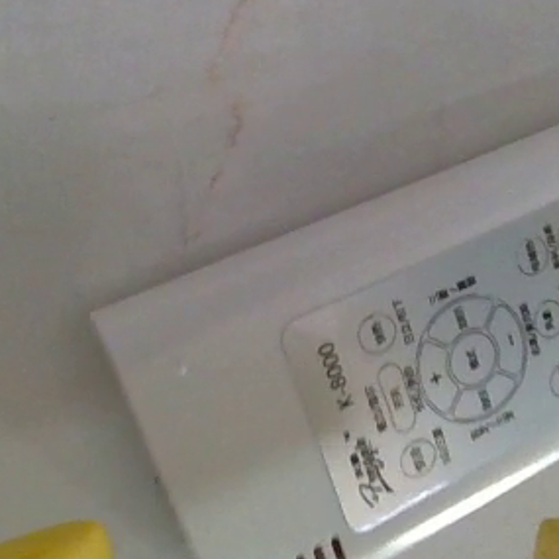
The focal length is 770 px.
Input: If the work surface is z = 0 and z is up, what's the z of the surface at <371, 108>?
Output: about 0.0 cm
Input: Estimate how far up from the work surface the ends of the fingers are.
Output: about 3.6 cm
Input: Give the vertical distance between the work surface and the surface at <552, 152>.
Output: about 1.6 cm
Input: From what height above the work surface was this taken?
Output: about 11.8 cm
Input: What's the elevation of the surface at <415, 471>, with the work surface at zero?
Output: about 1.7 cm
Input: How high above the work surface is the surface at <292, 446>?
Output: about 1.7 cm
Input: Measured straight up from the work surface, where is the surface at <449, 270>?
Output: about 1.7 cm
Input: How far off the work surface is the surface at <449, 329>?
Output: about 1.7 cm
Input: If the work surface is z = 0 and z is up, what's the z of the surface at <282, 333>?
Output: about 1.7 cm
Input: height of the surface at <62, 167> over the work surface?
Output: about 0.0 cm
